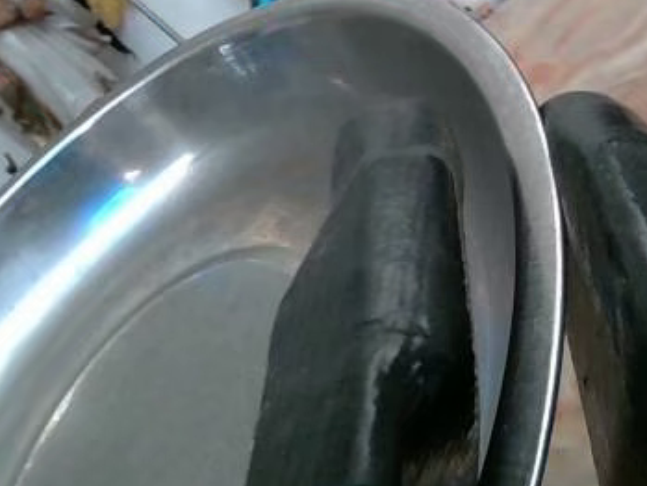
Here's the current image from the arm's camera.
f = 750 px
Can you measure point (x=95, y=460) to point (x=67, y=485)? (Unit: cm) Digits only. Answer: 0.9
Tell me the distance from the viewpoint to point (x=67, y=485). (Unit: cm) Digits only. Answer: 19.1
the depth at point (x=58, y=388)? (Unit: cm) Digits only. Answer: 21.4
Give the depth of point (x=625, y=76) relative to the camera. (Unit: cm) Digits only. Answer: 42.6
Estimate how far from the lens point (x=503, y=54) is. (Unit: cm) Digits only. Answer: 10.9
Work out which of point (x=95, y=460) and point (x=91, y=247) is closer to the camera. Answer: point (x=95, y=460)
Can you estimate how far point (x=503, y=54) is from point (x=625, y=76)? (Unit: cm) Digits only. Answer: 35.9
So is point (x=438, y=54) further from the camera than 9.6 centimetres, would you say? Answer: yes
